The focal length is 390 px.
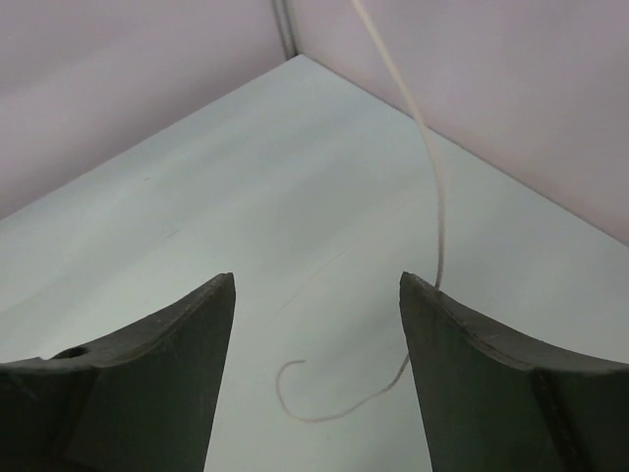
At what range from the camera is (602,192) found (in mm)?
413

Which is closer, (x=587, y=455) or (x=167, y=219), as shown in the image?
(x=587, y=455)

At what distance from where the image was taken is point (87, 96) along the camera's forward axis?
0.637 meters

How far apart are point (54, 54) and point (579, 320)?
77.8cm

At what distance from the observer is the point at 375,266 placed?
0.452 m

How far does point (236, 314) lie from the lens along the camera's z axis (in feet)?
1.460

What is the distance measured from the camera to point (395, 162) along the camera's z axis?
546mm

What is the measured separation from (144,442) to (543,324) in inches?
15.82

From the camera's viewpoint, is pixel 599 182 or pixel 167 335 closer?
pixel 167 335

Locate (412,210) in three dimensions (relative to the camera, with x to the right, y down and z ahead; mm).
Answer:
(119, -36, 492)

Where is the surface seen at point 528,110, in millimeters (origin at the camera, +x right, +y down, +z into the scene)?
(236, -145, 430)

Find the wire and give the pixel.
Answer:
[439, 206]

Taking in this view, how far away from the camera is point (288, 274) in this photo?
0.465 meters

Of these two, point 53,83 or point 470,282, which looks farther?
point 53,83

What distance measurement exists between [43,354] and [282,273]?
303 mm

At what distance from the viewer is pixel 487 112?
479mm

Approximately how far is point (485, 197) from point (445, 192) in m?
0.048

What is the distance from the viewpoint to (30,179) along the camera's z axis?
660mm
